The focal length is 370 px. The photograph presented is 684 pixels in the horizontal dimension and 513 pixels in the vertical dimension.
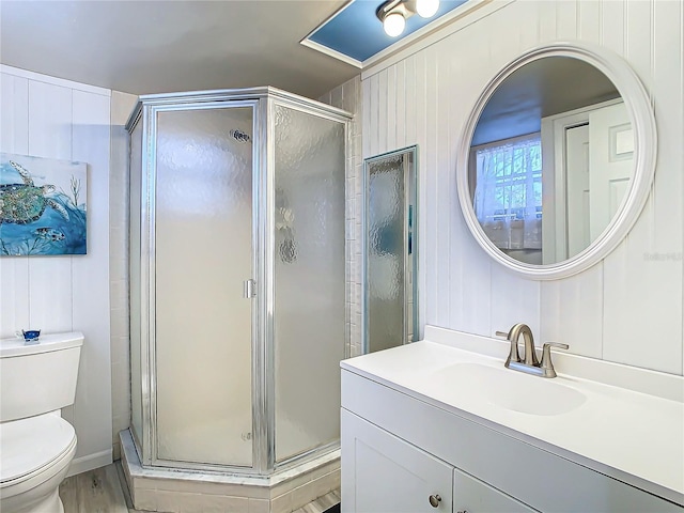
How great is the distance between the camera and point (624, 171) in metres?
1.07

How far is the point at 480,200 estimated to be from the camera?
1.43m

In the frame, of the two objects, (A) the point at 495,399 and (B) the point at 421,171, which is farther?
(B) the point at 421,171

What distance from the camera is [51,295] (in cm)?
205

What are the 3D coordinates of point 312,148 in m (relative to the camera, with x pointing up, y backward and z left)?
(0.59, -1.97, 0.16)

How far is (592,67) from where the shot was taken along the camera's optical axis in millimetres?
1143

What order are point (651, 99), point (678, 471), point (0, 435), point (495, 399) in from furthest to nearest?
point (0, 435), point (495, 399), point (651, 99), point (678, 471)

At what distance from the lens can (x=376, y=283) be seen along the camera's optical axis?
6.31 ft

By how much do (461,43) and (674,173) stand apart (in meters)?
0.93

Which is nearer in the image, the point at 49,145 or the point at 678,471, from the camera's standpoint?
the point at 678,471

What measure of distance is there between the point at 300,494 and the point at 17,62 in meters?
2.63

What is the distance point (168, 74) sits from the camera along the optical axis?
6.64 feet

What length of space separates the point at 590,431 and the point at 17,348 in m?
2.32

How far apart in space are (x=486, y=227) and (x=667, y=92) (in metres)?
0.62

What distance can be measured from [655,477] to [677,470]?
5cm

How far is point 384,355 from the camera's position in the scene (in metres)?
1.42

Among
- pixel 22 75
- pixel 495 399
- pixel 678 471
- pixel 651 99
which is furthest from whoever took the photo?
pixel 22 75

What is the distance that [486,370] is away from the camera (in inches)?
50.6

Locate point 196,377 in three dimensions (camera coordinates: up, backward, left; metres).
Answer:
(-0.64, -1.93, 0.77)

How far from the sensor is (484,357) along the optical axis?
1390 millimetres

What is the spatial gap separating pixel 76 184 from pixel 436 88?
2.04 metres

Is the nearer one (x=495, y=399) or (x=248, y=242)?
(x=495, y=399)

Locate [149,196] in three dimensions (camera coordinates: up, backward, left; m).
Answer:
(0.31, -1.85, 0.98)
